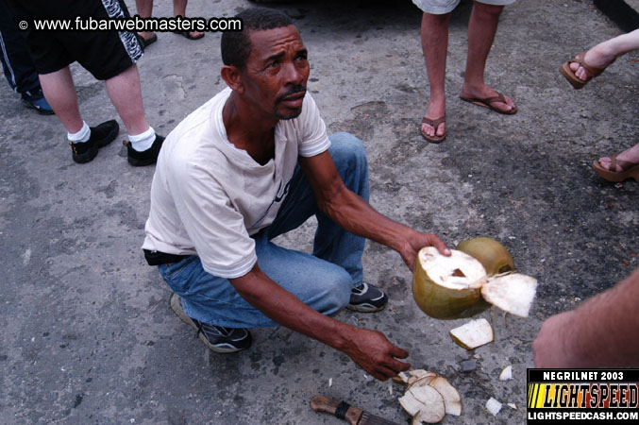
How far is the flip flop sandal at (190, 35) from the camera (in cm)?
380.0
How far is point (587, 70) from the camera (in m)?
2.553
